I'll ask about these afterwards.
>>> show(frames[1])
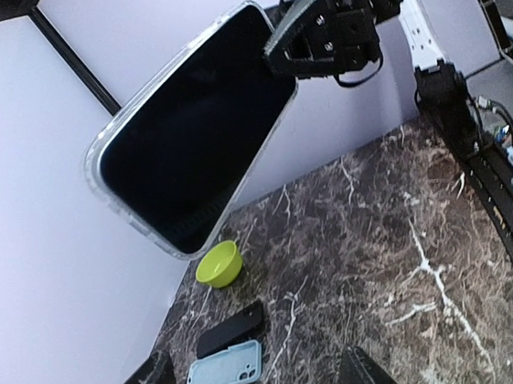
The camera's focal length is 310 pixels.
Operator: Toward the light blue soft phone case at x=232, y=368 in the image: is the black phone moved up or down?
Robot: down
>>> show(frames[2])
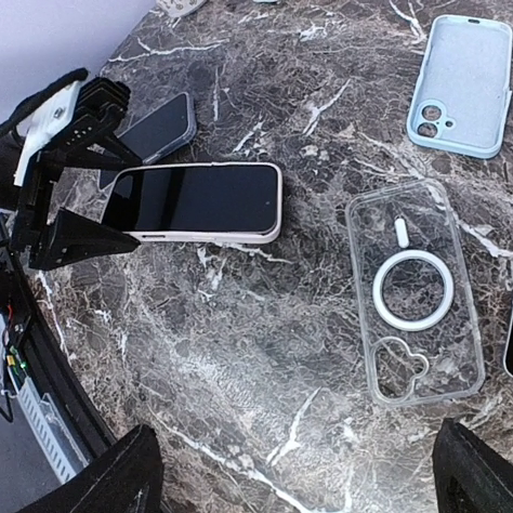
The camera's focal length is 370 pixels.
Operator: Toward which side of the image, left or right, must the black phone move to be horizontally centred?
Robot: right
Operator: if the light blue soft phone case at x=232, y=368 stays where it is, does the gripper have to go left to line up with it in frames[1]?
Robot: yep
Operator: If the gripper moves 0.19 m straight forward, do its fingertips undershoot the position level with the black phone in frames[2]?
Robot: yep
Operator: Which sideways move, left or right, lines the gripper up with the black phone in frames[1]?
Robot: left
